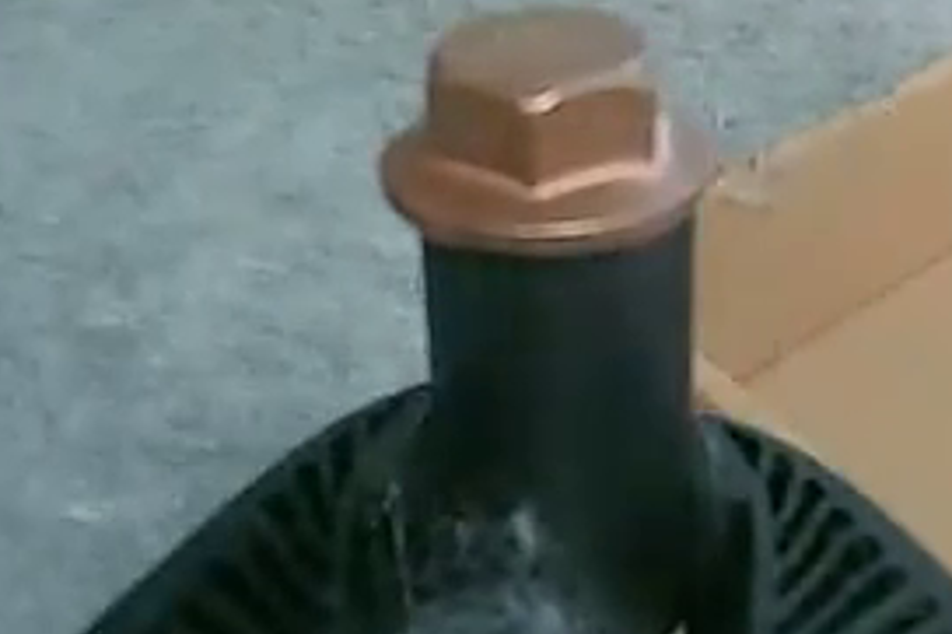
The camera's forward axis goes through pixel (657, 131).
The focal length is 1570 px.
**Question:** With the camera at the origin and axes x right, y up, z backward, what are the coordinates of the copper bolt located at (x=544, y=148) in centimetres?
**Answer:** (-0.7, -0.1, -8.9)

